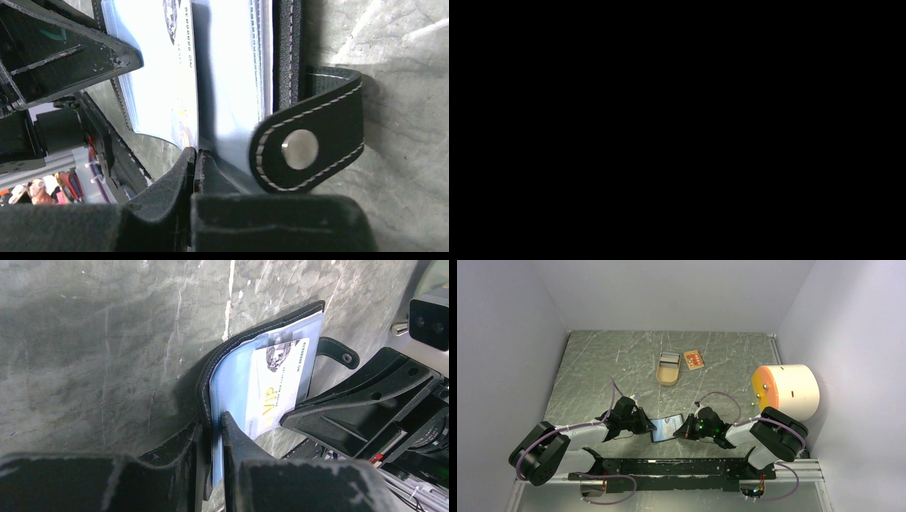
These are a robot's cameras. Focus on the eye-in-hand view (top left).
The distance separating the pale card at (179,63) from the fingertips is 1.9 inches.
